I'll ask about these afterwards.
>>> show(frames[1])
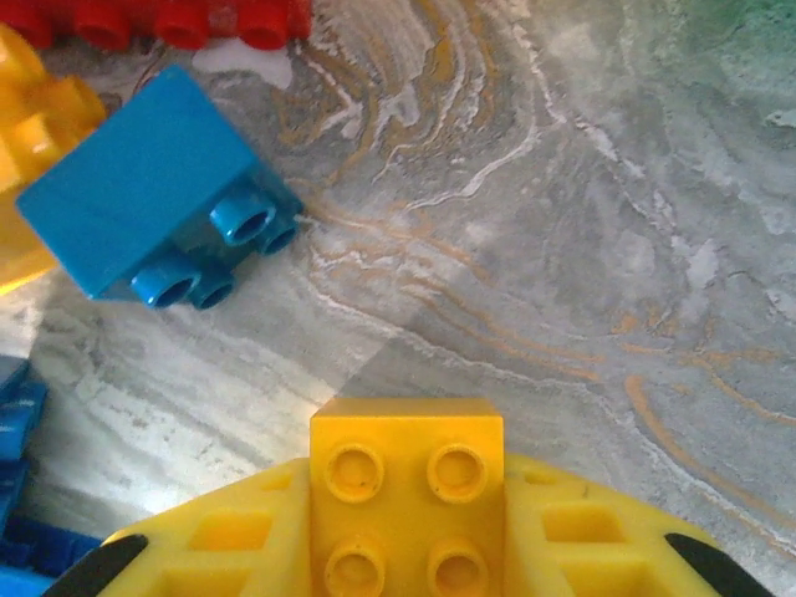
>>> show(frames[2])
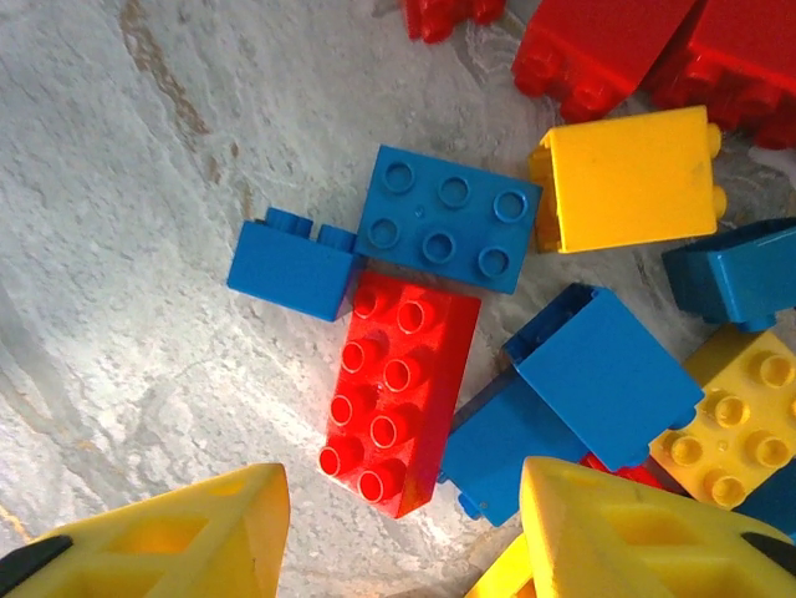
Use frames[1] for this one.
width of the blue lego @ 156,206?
0.032 m
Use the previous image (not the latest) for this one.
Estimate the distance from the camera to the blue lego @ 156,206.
0.069 m
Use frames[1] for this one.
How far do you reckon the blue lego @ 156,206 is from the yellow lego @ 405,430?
0.049 m
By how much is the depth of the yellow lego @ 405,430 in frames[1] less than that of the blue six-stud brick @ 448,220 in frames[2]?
0.063 m
